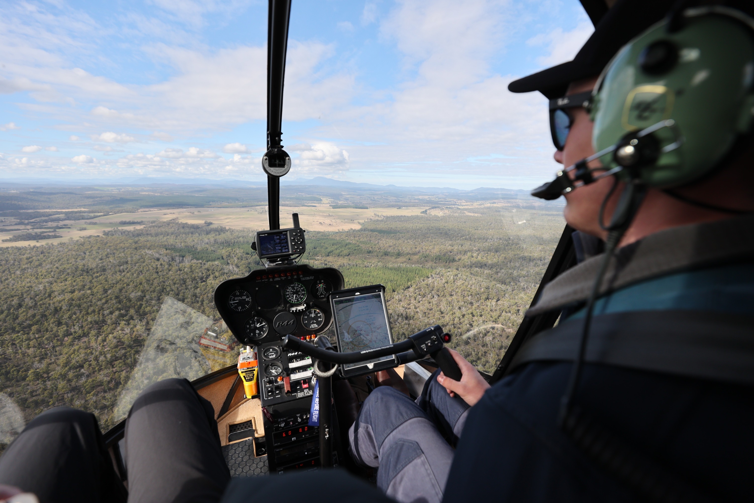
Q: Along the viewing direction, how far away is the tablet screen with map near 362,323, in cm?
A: 95.5
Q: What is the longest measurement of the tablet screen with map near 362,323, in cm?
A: 20.5
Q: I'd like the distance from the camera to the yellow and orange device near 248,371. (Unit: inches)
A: 42.7
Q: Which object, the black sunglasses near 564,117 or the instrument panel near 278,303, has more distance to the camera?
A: instrument panel
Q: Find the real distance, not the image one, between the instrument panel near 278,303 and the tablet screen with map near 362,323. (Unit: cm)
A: 31.1
